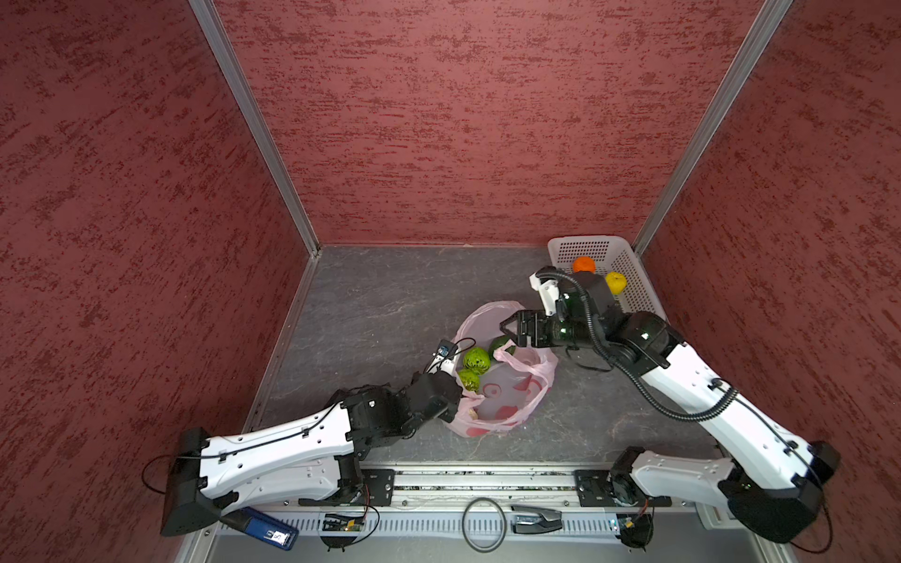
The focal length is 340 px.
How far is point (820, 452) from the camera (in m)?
0.396
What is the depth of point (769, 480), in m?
0.413
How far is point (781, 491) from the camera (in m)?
0.392
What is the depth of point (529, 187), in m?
1.080
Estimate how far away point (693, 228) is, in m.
1.004
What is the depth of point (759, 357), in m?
0.773
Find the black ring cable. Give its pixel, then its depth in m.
(485, 498), 0.747 m
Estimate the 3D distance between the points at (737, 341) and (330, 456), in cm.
95.8
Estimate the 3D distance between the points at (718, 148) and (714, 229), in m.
0.218
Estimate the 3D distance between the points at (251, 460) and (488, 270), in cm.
86.7
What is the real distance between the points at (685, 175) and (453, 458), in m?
1.040
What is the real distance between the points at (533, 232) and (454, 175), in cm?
36.4
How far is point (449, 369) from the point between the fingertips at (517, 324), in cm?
16.7
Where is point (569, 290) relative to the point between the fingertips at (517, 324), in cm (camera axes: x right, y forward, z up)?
4.8, -18.9, 7.7
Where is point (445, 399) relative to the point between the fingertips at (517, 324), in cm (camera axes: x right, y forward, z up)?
-14.0, -17.6, -9.1
